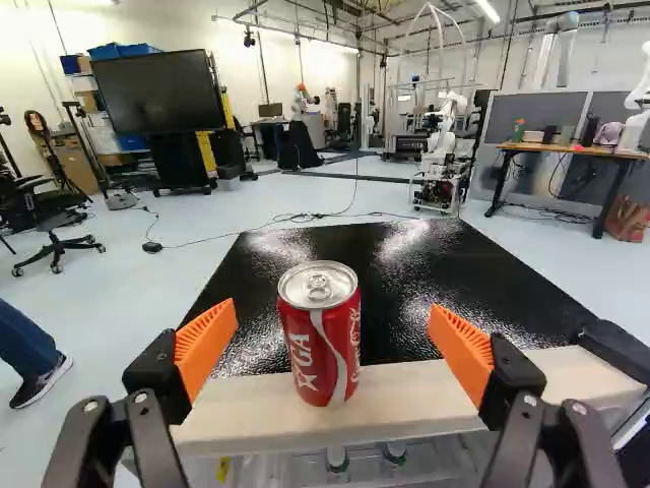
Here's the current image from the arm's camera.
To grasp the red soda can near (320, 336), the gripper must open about 5cm.
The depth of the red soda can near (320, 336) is 15cm.
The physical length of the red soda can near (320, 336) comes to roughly 11cm.
